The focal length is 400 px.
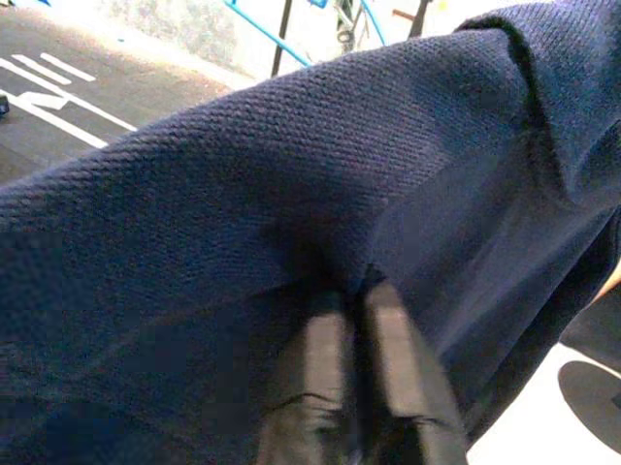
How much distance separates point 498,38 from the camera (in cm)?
8.6

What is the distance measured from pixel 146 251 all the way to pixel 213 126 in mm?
23

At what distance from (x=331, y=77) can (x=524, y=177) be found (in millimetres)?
71

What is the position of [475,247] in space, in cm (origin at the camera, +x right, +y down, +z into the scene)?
(5.2, 0.4, 12.6)

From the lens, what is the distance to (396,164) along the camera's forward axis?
0.077 m

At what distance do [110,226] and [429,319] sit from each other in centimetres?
11.0

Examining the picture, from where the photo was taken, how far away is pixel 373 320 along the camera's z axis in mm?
73

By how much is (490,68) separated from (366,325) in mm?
61

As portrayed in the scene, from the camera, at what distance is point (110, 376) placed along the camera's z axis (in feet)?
0.246

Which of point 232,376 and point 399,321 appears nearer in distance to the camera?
point 399,321

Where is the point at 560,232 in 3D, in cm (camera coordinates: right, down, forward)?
(9.0, -0.1, 14.2)

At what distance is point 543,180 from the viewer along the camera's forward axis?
11.1cm

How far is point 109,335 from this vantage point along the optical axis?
0.067m

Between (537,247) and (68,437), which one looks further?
(537,247)

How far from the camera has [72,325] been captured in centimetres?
6.1

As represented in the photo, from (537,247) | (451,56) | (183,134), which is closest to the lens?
(183,134)

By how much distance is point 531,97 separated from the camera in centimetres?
9.1

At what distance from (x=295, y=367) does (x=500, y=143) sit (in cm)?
7.4

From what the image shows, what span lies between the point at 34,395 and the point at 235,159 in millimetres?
51

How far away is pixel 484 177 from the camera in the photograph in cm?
10.4

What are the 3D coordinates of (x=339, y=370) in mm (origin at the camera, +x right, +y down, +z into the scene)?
(4, 22, 62)

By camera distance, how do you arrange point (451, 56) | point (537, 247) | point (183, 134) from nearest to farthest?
1. point (183, 134)
2. point (451, 56)
3. point (537, 247)

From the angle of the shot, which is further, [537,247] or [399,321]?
[537,247]
